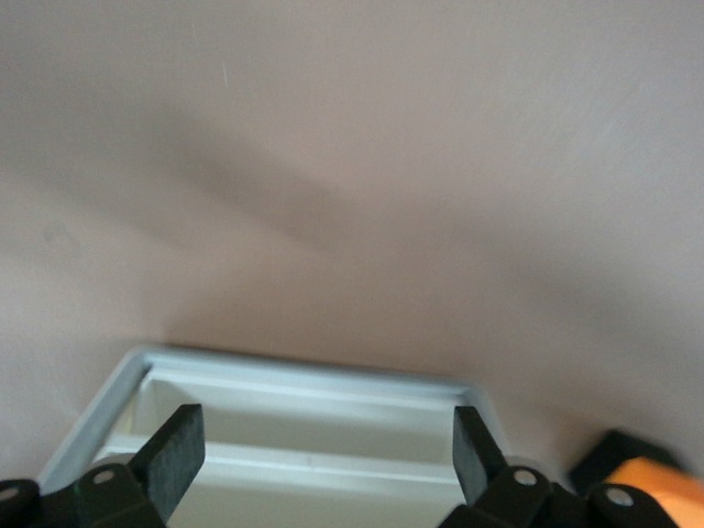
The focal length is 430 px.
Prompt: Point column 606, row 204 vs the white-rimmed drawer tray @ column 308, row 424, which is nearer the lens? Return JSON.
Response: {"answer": "point column 606, row 204"}

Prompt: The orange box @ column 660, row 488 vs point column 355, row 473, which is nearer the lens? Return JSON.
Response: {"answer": "point column 355, row 473"}

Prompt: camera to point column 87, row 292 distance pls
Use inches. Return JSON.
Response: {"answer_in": 12.8}

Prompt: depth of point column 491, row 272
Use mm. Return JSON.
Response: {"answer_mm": 306}

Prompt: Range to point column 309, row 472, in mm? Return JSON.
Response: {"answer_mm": 271}

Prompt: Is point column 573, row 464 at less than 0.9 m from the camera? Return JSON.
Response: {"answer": true}

